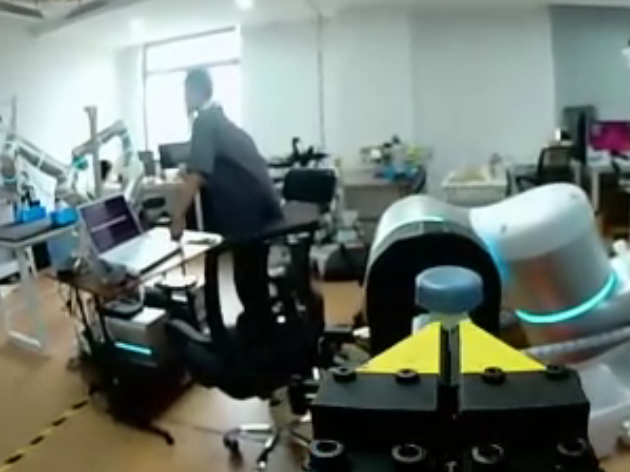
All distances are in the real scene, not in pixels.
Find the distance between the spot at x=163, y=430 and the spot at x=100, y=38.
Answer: approximately 187.2in
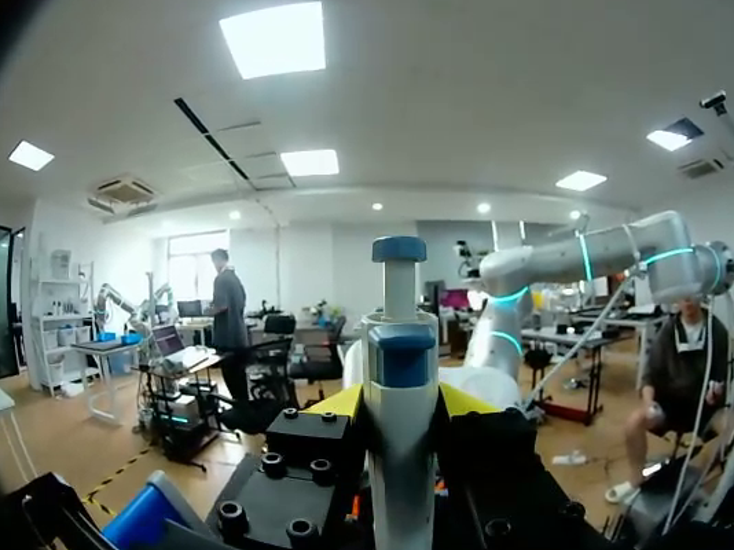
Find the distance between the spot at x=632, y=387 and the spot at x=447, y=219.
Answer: approximately 171.4in
